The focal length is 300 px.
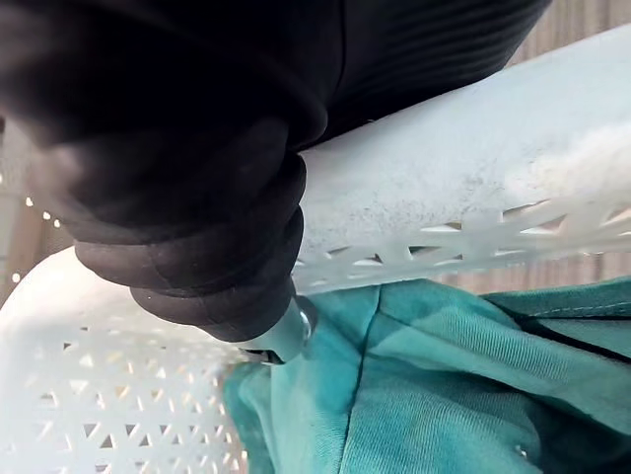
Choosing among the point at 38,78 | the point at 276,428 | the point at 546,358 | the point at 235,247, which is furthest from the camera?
the point at 276,428

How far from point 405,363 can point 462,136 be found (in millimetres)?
85

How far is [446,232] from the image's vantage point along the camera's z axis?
0.077 meters

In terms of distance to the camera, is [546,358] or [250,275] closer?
[250,275]

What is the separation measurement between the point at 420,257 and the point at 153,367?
0.129 m

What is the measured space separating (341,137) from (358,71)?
0.019m

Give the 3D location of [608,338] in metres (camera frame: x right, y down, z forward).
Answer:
(0.102, 0.030, 0.099)

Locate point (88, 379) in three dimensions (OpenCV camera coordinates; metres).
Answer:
(-0.087, 0.052, 0.117)

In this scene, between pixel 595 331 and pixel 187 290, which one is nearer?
pixel 187 290

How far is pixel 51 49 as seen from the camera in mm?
34

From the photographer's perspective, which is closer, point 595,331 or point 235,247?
point 235,247

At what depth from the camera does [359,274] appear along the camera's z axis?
0.318 feet

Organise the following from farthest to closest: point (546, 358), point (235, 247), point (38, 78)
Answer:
point (546, 358)
point (235, 247)
point (38, 78)

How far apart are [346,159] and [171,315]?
5.6cm

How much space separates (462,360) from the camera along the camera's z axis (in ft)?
0.353

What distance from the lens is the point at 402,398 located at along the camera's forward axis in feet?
0.353

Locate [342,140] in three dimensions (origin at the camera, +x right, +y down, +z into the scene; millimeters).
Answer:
(9, -28, 77)

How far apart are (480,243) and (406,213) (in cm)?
2.4

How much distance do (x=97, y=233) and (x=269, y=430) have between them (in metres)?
0.128

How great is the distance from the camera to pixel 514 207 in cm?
7.0

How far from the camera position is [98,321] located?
11.3 cm

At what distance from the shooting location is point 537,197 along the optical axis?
6.7 centimetres

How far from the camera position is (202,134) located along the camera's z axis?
0.046 meters
